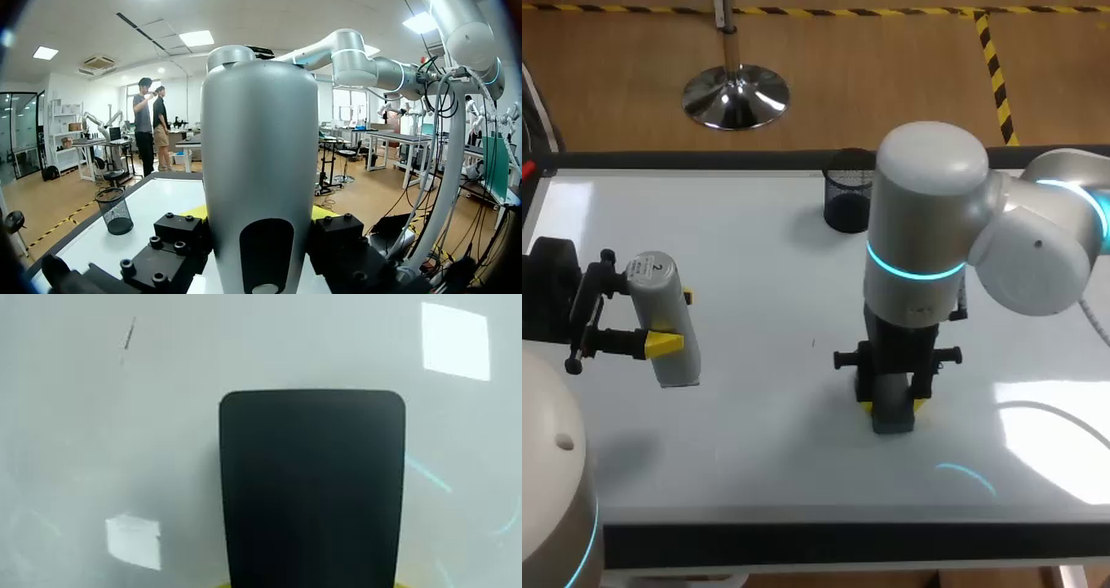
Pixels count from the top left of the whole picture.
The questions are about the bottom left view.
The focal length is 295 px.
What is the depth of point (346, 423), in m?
0.07
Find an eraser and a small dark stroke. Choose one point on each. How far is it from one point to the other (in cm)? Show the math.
Eraser: at (311, 502), depth ~ 7.7 cm
Small dark stroke: at (130, 335), depth ~ 10.8 cm
Gap across the image ~ 10.9 cm
Depth gap = 10.8 - 7.7 = 3.1 cm
Straight-line distance = sqrt(gap across the image**2 + depth gap**2) = sqrt(10.9**2 + 3.1**2) = 11.3 cm
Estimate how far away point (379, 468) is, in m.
0.08
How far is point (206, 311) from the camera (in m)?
0.11
